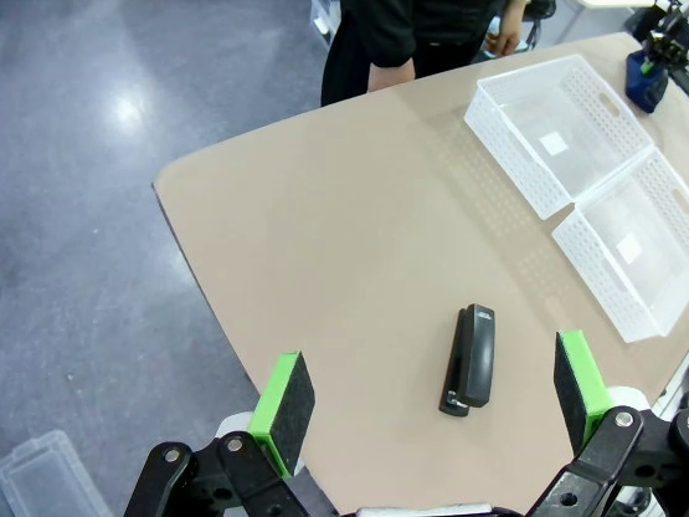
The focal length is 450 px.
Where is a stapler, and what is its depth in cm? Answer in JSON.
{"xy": [472, 358], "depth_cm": 43.4}
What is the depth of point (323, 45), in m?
1.917
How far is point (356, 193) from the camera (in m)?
0.540
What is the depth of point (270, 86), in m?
1.723
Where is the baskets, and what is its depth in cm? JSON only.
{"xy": [504, 160], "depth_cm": 62.1}
